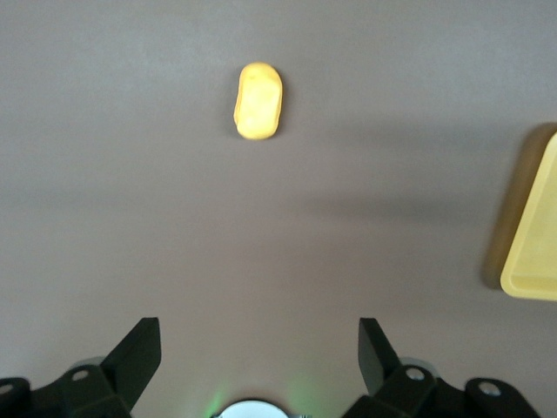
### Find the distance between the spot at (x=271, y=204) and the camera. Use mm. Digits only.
491

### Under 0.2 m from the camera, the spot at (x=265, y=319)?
Nope

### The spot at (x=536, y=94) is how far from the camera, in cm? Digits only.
42.7

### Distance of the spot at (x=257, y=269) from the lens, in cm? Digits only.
52.8

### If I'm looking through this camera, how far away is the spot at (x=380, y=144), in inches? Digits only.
18.0

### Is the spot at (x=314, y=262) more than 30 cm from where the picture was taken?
Yep

